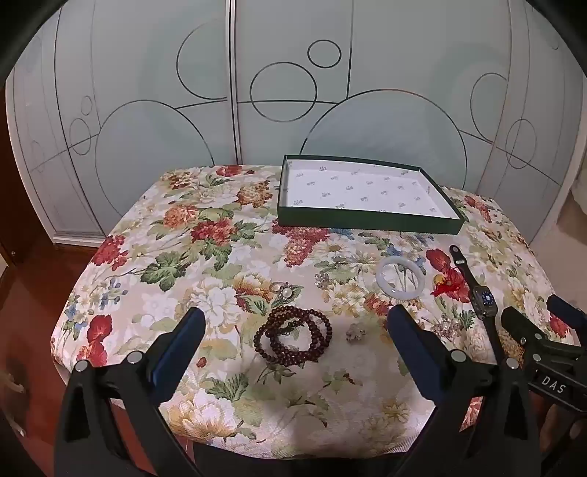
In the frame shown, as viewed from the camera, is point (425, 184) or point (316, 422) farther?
point (425, 184)

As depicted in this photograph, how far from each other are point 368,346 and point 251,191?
325mm

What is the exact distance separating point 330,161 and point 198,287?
36.9 cm

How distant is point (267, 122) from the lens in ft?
1.511

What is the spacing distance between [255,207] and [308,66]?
0.329m

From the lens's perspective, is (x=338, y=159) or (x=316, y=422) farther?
(x=338, y=159)

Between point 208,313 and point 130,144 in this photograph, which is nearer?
point 208,313

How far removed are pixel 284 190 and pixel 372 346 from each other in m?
0.300

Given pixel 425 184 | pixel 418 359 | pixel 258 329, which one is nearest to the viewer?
pixel 418 359

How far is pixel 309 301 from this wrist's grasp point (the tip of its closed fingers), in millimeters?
116

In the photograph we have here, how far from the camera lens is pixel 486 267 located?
0.913 ft

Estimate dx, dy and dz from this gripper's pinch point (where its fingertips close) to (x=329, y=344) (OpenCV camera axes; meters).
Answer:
(0.033, 0.062, 0.075)

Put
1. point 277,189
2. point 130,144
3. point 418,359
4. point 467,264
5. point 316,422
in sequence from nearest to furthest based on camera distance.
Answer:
point 418,359 < point 316,422 < point 467,264 < point 277,189 < point 130,144

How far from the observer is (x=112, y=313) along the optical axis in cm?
20.8

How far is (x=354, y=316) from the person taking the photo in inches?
9.00

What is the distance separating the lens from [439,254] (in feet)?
0.980

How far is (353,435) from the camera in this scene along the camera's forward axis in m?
0.137

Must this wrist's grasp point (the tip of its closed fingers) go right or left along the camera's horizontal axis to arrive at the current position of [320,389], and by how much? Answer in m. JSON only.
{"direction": "right", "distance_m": 0.022}

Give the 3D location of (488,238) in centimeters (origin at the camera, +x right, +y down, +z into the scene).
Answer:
(39.7, -1.6, 33.6)

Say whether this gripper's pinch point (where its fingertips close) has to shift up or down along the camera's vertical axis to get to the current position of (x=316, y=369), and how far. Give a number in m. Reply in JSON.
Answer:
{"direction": "down", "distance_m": 0.080}

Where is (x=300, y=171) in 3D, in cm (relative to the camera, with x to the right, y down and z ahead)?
(1.0, -16.0, 46.5)

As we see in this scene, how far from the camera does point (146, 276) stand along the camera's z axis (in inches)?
10.05

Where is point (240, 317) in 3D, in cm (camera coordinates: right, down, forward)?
(-5.8, 7.5, 22.4)

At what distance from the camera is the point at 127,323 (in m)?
0.203

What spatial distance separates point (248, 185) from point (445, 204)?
0.394 meters

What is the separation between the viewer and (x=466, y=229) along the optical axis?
35.2cm

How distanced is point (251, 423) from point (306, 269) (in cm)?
18.5
